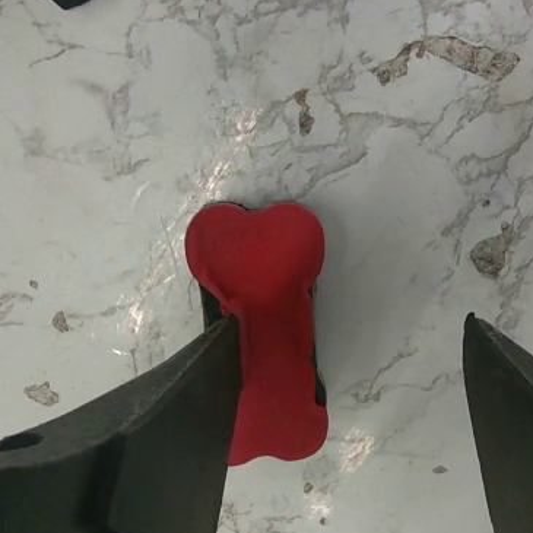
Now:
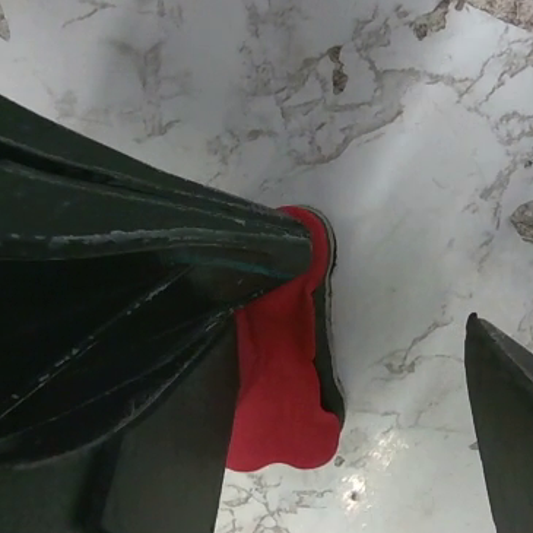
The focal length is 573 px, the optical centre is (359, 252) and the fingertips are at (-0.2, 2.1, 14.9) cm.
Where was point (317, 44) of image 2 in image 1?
[284, 87]
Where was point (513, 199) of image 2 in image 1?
[472, 236]
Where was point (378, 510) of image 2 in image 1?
out of view
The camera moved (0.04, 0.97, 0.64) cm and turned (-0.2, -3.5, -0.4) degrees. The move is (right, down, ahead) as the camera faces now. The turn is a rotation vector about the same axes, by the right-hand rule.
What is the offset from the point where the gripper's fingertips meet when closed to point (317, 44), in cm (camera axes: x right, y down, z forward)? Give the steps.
Same point in image 1: (284, 87)
Lens distortion: small
With the camera's turn undone = (284, 87) rotated by (0.2, 3.5, 0.4) degrees = (320, 85)
Disparity in y = 85 - 44 = 41 px
Pixels from centre = 85 - 252 = -167 px
Depth = (focal length * move down - pixels from centre * move ahead) / disparity = (573 * 0.97 - (-167) * 0.64) / 41 = (555.81 - (-106.88)) / 41 = 662.69 / 41 = 16.2 cm
Right of the camera = (x - centre x) * depth / focal length = (317 - 359) * 16.2 / 573 = -1.2 cm
Down from the camera = (y - centre y) * depth / focal length = (44 - 252) * 16.2 / 573 = -5.9 cm
From the fingertips = (right, down, depth) - fingertips = (-1.2, -5.9, 16.2) - (-0.2, 2.1, 14.9) = (-1.0, -8.0, 1.3) cm
Between the fingers? no
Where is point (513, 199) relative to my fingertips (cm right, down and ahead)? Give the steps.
Same point in image 1: (472, 236)
Lens distortion: small
With the camera's turn undone = (472, 236) rotated by (0.2, 3.5, 0.4) degrees = (509, 235)
Disparity in y = 235 - 199 = 36 px
Pixels from centre = 235 - 252 = -17 px
Depth = (focal length * move down - pixels from centre * move ahead) / disparity = (573 * 0.97 - (-17) * 0.64) / 36 = (555.81 - (-10.88)) / 36 = 566.69 / 36 = 15.7 cm
Right of the camera = (x - centre x) * depth / focal length = (513 - 359) * 15.7 / 573 = 4.2 cm
Down from the camera = (y - centre y) * depth / focal length = (199 - 252) * 15.7 / 573 = -1.5 cm
From the fingertips = (right, down, depth) - fingertips = (4.2, -1.5, 15.7) - (-0.2, 2.1, 14.9) = (4.4, -3.6, 0.8) cm
Between the fingers? no
